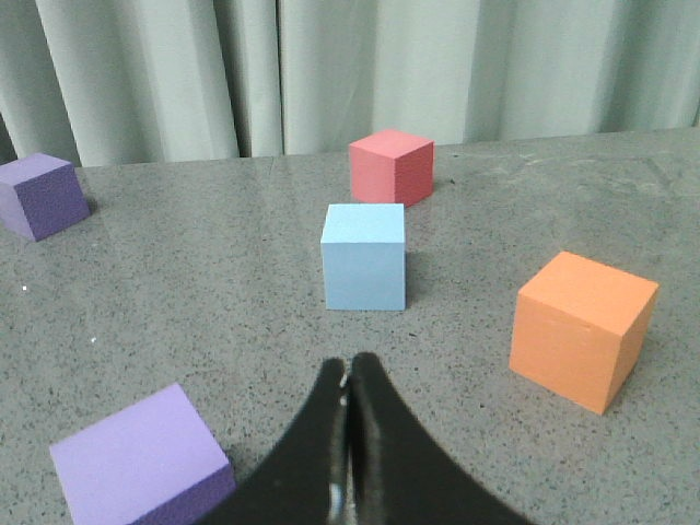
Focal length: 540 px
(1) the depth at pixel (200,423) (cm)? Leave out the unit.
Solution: 25
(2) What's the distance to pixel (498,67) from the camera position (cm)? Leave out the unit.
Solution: 67
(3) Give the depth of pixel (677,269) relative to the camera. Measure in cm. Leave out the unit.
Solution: 44
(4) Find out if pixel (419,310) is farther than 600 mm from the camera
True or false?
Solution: False.
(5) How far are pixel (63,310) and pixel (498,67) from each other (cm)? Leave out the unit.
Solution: 55
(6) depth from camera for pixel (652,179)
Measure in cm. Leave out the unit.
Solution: 58
